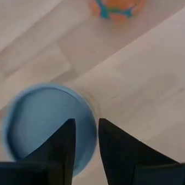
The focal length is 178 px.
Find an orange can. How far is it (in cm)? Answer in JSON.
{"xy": [117, 4], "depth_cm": 18.4}
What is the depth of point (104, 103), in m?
0.19
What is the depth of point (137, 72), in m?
0.18
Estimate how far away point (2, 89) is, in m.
0.21
